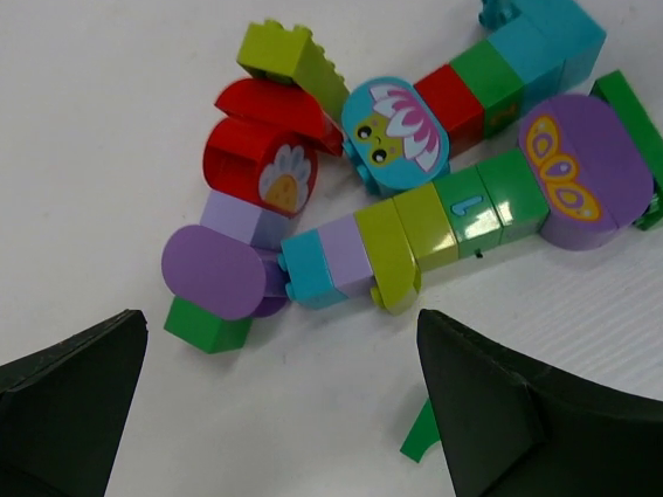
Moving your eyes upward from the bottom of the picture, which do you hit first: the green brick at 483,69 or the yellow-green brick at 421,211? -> The yellow-green brick.
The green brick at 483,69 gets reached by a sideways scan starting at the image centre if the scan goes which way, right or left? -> Right.
